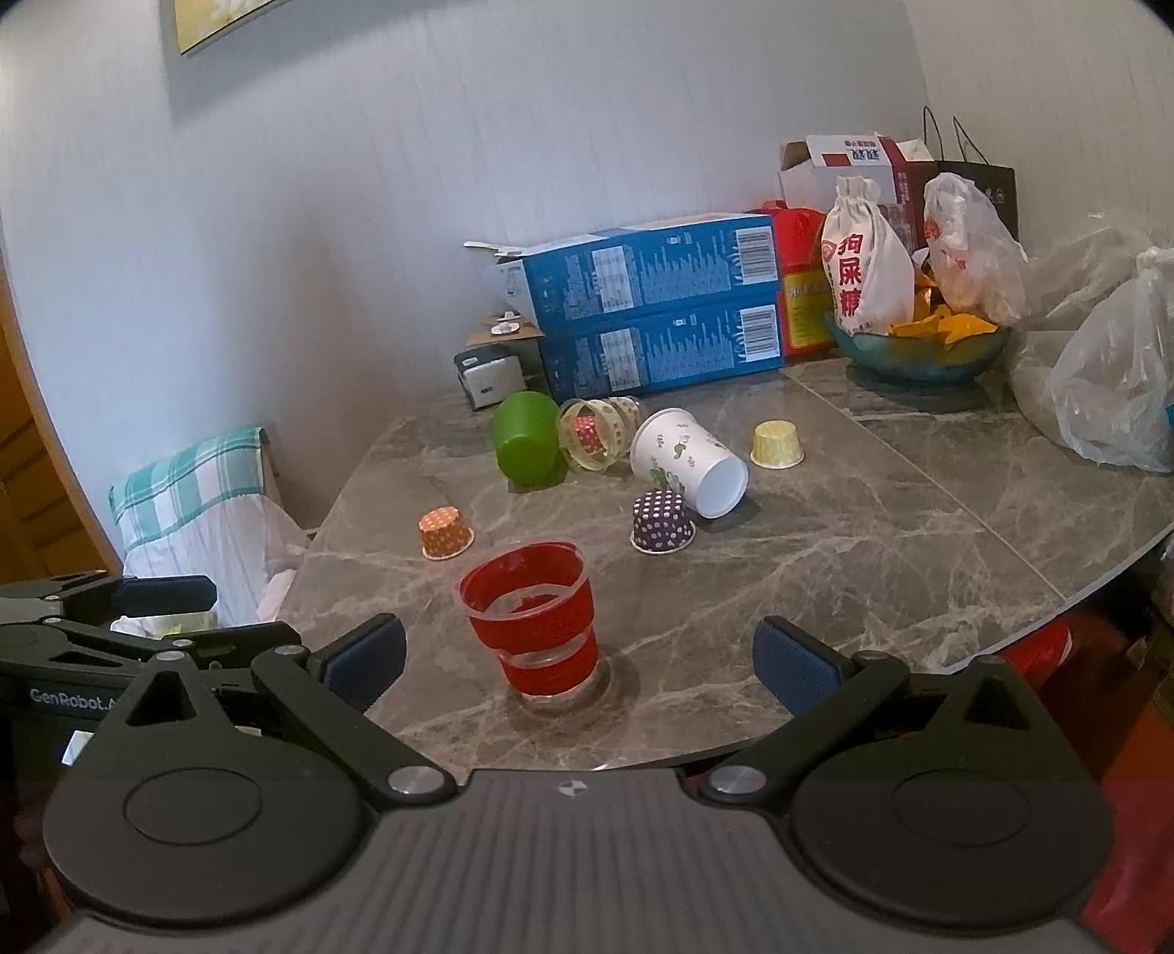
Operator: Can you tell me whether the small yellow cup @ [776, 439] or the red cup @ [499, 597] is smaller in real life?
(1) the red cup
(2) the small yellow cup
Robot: 2
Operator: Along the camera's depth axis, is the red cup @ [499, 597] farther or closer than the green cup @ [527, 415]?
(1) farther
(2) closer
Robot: 2
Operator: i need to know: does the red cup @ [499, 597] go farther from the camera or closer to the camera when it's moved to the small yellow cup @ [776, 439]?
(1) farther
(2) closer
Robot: 1
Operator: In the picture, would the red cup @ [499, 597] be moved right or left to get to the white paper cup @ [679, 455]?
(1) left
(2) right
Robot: 2
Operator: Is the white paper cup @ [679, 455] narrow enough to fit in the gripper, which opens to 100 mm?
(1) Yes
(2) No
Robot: 1
